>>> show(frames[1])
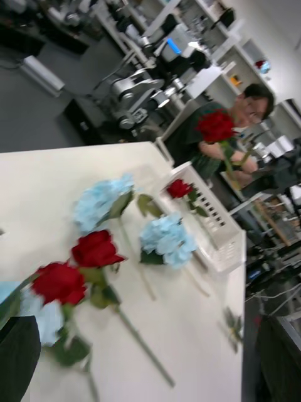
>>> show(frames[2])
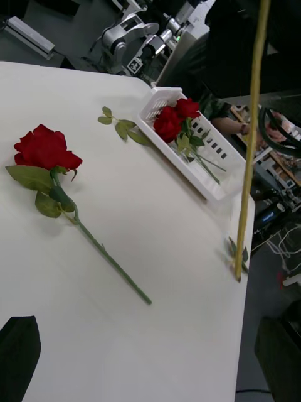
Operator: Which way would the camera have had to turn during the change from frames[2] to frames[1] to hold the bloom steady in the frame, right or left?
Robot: left
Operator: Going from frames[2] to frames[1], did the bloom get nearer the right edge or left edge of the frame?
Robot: left edge
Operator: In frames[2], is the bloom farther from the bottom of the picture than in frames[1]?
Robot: yes
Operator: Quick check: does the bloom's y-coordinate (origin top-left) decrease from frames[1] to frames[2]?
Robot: yes
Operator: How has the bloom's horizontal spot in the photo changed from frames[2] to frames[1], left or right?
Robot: left
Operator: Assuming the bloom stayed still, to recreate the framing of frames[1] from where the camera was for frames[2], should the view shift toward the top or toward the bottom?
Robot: toward the top
